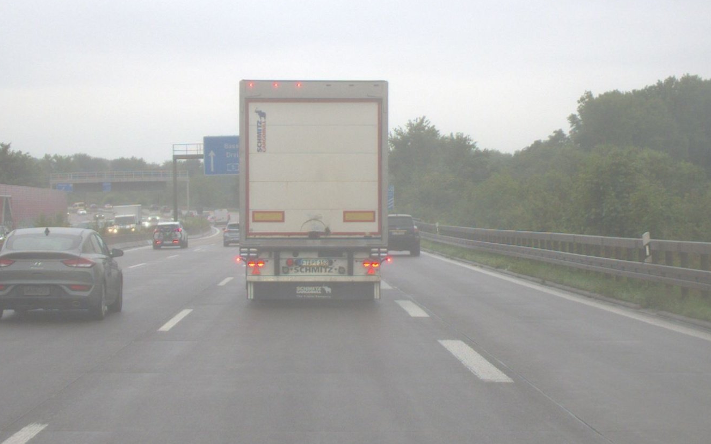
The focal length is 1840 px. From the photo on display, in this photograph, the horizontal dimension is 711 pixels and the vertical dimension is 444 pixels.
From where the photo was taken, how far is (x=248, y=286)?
102ft

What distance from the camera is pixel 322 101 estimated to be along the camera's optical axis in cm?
3115

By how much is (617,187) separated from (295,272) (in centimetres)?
3716

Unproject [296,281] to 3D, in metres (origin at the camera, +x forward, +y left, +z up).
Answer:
(31.05, 1.00, -0.99)

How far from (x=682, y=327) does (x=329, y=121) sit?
7.38m

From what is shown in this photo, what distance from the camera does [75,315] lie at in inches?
1033

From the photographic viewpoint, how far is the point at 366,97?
102 ft

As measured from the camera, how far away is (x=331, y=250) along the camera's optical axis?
31.1m

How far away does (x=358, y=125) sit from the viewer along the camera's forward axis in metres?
31.1

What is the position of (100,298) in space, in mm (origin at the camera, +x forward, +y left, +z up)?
(25996, 3611, -1068)

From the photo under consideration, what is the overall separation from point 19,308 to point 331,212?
704 cm

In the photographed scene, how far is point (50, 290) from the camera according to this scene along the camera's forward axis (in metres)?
25.7

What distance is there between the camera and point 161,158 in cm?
3088

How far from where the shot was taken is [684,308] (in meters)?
29.5

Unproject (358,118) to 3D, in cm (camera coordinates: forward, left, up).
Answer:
(3113, -5, 173)
